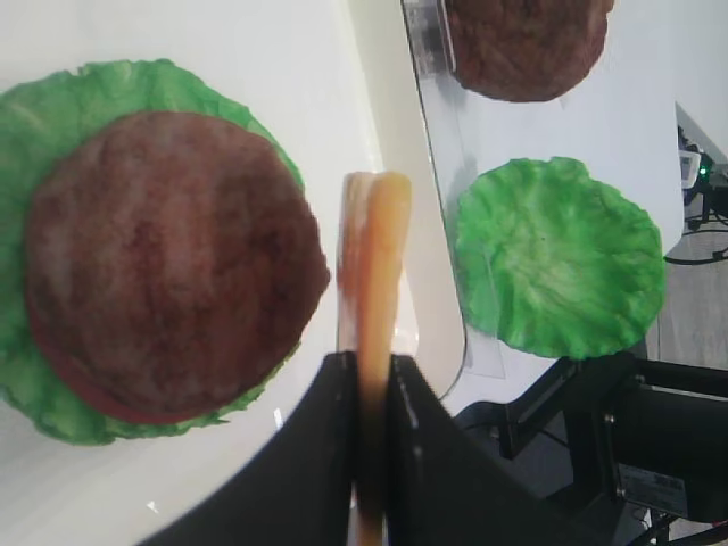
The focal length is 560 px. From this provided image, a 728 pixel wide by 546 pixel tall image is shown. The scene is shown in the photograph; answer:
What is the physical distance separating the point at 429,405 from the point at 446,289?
0.639 ft

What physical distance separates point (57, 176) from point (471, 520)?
13.0 centimetres

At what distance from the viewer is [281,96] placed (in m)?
0.235

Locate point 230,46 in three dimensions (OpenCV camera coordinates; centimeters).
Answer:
(-5.3, -7.9, 21.9)

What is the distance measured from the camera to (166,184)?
153mm

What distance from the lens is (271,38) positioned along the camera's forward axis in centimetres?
23.1

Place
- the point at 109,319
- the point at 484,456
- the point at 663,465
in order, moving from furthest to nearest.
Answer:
the point at 663,465 > the point at 109,319 > the point at 484,456

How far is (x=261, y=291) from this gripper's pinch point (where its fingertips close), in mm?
66

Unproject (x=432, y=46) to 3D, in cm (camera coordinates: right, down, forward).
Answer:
(3.5, -10.5, 29.2)

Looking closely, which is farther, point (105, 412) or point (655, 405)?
point (655, 405)

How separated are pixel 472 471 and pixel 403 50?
21.6 cm

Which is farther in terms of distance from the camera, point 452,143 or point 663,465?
point 663,465

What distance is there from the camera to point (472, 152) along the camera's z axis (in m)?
0.334

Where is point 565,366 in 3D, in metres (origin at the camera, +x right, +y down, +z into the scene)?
(0.153, 0.091, 0.428)

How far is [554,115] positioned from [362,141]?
0.637 feet

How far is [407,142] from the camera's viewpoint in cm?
26.7

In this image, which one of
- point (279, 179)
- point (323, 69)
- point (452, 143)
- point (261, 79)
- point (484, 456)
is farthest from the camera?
point (452, 143)

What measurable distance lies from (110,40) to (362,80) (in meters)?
0.114

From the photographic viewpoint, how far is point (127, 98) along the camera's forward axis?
6.58 inches

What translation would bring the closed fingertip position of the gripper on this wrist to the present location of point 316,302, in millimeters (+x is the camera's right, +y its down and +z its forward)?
(-18, -9, 71)

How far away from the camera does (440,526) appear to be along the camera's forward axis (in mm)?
61

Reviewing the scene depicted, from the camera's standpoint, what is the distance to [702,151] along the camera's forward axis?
108.3 centimetres

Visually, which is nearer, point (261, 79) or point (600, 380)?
point (261, 79)

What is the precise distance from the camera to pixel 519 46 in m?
0.268

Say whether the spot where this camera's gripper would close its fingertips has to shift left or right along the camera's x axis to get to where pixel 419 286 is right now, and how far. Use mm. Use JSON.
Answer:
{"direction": "right", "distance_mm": 27}

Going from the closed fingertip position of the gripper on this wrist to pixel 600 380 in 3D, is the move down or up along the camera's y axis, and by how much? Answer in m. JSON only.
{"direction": "down", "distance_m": 0.080}

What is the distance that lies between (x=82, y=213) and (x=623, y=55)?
1.541 feet
